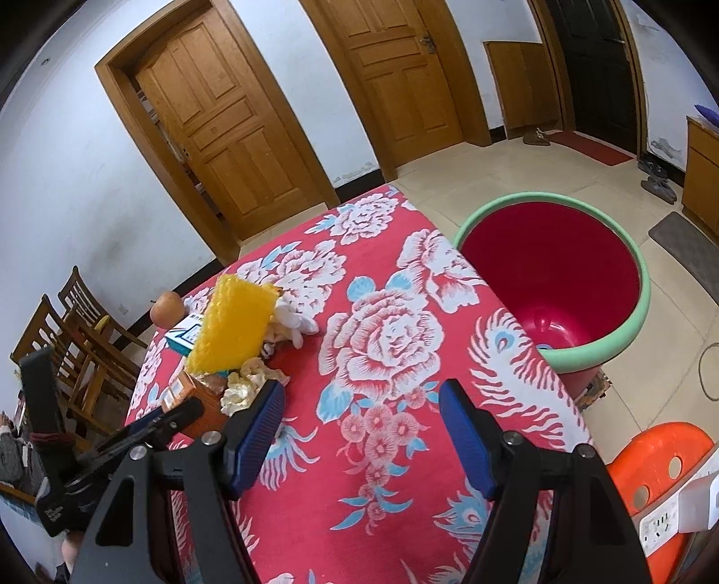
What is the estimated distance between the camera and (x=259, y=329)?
0.214m

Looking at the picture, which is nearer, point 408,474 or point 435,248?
point 408,474

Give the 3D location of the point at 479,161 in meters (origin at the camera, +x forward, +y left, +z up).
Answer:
(1.589, -0.828, 1.051)

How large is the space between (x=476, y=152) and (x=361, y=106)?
91.9 cm

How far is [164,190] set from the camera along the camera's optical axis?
1.371m

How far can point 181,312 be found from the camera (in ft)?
1.390

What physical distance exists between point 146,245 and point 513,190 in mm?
2451

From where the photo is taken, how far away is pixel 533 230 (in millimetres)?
320

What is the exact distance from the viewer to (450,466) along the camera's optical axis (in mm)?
148

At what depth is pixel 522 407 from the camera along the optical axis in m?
0.152

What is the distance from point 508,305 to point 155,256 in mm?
2211

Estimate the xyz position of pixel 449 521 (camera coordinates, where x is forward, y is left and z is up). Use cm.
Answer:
(12.4, -5.3, -12.5)

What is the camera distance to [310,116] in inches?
54.27

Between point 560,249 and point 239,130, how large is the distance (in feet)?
6.656

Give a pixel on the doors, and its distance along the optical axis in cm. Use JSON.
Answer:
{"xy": [225, 121], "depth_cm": 142.5}

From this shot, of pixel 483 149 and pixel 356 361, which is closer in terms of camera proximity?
pixel 356 361

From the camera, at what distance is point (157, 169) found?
4.118 feet

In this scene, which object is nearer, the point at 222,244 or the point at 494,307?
the point at 494,307

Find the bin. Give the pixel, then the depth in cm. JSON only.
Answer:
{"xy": [562, 279], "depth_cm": 34.8}
